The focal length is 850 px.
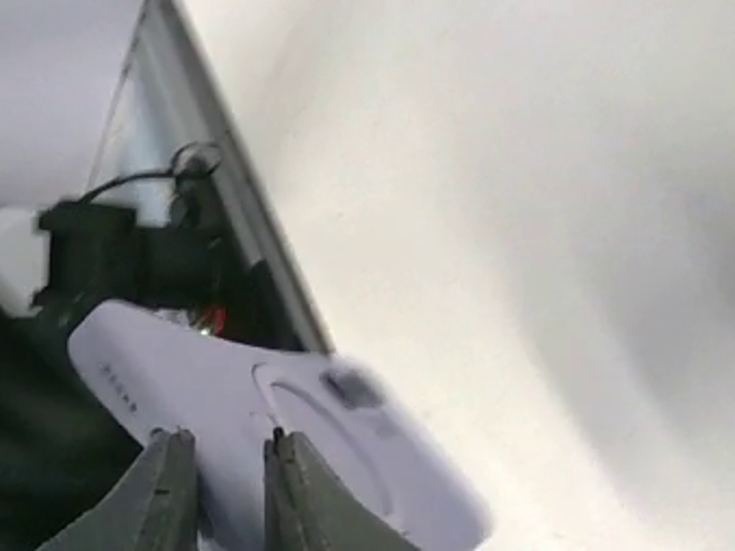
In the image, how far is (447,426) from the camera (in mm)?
396

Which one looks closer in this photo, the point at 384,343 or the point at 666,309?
the point at 666,309

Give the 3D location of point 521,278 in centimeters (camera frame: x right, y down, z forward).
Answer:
(6.3, 0.2, 36.6)

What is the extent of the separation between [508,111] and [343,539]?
31.2cm

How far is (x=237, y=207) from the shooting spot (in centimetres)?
58.6

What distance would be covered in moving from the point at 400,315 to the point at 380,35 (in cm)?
15.0

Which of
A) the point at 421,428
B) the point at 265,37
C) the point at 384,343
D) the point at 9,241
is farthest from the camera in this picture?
the point at 265,37

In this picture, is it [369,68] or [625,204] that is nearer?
[625,204]

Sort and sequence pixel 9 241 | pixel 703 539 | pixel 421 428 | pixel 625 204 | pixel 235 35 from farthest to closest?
pixel 235 35 → pixel 9 241 → pixel 421 428 → pixel 625 204 → pixel 703 539

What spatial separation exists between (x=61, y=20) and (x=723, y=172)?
614mm

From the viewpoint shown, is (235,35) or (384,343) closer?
(384,343)

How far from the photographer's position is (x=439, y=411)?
0.402 metres

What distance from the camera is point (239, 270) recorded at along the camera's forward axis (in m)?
0.571

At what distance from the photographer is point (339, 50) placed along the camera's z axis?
49.2 cm

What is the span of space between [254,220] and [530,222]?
25.0 cm

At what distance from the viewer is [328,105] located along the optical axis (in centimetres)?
50.0

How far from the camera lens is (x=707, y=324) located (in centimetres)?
29.7

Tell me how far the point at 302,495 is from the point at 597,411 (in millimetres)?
244

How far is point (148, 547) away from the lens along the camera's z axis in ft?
0.281

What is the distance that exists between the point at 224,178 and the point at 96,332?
0.426 metres

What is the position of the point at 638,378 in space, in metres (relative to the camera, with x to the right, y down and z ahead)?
(0.096, 0.037, 0.316)

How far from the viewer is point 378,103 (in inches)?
18.06

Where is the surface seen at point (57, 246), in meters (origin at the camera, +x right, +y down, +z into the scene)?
(-0.200, -0.020, 0.526)
